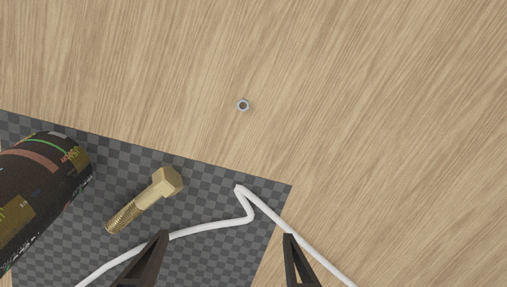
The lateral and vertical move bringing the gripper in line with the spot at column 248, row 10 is 0.008 m to the right and 0.091 m up.
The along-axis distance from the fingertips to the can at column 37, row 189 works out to 0.078 m.
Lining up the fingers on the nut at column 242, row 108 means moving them 0.002 m to the right and 0.015 m up.
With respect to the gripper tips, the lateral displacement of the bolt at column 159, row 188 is 0.071 m to the left.
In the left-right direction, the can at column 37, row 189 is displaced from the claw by 0.143 m to the left.
